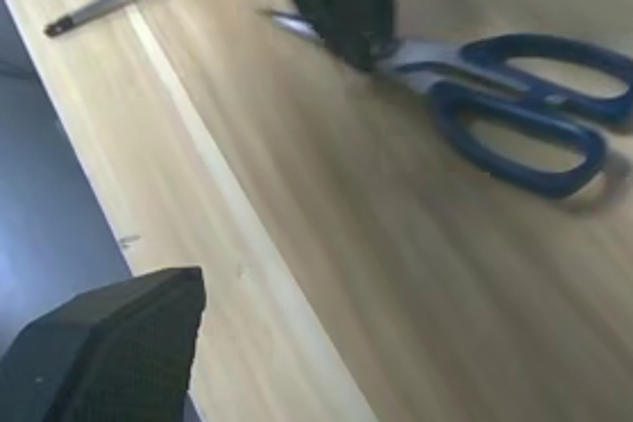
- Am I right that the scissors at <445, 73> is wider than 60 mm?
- yes
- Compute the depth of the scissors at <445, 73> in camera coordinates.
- approximately 39.7 cm
